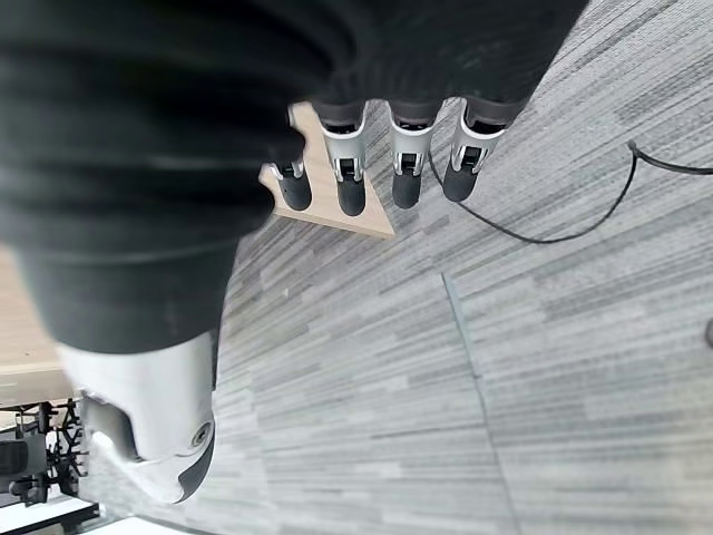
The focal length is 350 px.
1. For this image, determine the depth of the point at (231, 344).
147.1 cm
2. which one is more distant the point at (592, 392) or the point at (699, 274)
The point at (592, 392)
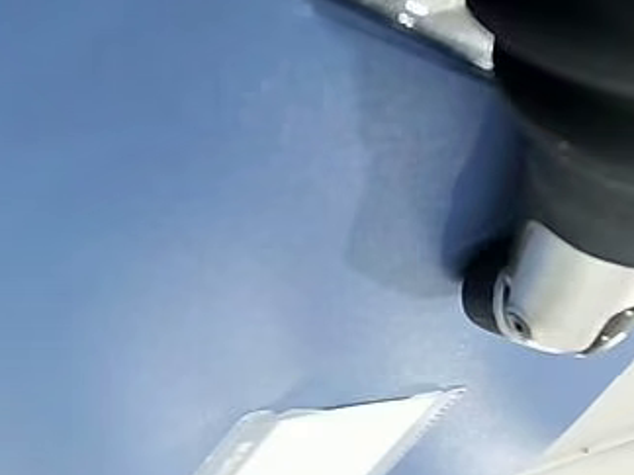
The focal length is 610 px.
3. For this image, determine the depth of the point at (613, 247).
8.7 cm
4. which one is more distant the point at (159, 42) or the point at (368, 407)
The point at (368, 407)
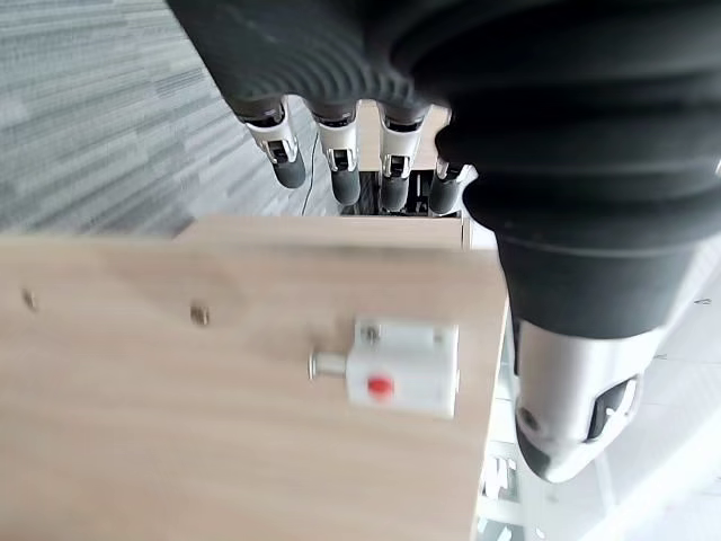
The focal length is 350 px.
5. For this image, determine the depth of the point at (18, 177).
69.5 cm
6. which one is more distant the point at (113, 24) or the point at (398, 52)
The point at (113, 24)
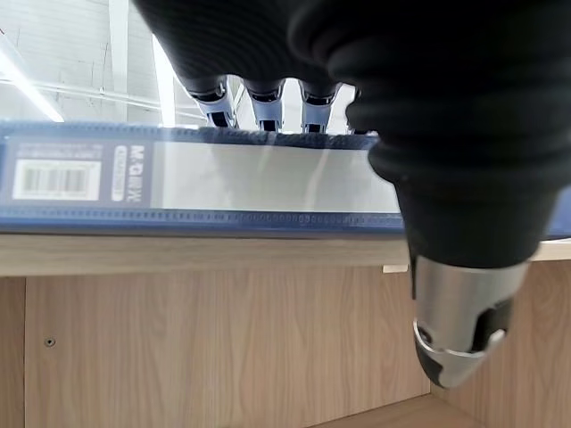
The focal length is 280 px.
7. For this image, determine the depth of the point at (151, 256).
12.9 cm
8. which one is more distant the point at (490, 307) or the point at (194, 201)
The point at (194, 201)
